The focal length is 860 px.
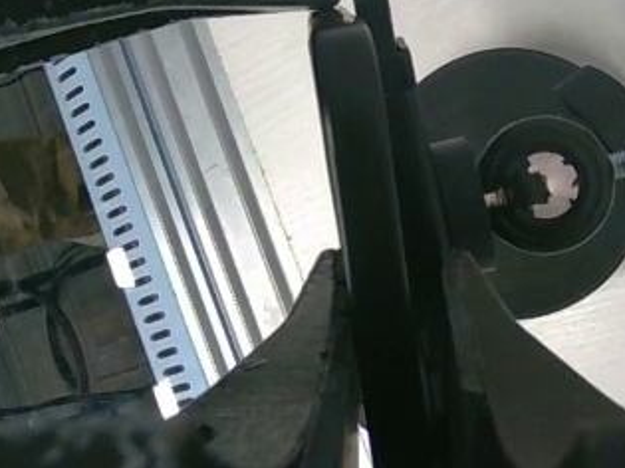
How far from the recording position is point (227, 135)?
468mm

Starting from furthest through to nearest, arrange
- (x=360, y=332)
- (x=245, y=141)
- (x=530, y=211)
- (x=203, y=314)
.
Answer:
(x=203, y=314) → (x=245, y=141) → (x=530, y=211) → (x=360, y=332)

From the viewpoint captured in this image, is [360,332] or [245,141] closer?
[360,332]

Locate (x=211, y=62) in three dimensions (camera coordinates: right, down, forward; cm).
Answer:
(-5.3, -9.3, 46.5)

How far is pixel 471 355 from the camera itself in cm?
9.4

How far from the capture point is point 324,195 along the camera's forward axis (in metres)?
0.435

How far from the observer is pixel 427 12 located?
38.3 cm

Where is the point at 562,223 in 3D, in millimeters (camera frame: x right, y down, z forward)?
(100, -4, 335)

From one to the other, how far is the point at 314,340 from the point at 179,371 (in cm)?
43.5

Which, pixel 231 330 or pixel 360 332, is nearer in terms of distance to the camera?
pixel 360 332

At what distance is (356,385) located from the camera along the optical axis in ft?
0.288

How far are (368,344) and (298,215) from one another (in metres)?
0.349

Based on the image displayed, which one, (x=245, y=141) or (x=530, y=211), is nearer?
(x=530, y=211)

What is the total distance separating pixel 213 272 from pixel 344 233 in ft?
1.260

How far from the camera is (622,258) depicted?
34.1 centimetres

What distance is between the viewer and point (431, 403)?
113mm

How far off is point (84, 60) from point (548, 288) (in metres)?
0.307

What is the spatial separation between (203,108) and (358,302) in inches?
14.82

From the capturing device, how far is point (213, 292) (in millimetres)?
492

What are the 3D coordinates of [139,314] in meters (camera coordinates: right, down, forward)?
(-0.100, 0.046, 0.530)

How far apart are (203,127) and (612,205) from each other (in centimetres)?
23.4

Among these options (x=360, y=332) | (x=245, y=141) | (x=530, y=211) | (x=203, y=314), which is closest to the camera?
(x=360, y=332)

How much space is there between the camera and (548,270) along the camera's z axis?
1.144 ft
